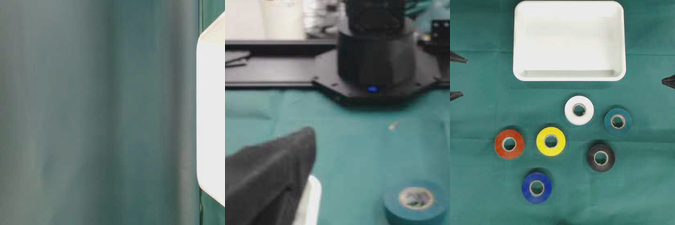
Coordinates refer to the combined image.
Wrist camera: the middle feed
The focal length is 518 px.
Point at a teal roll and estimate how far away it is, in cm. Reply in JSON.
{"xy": [403, 217], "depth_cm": 54.3}
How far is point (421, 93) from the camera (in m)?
0.792
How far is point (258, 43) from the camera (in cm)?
94.5
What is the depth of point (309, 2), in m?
2.783
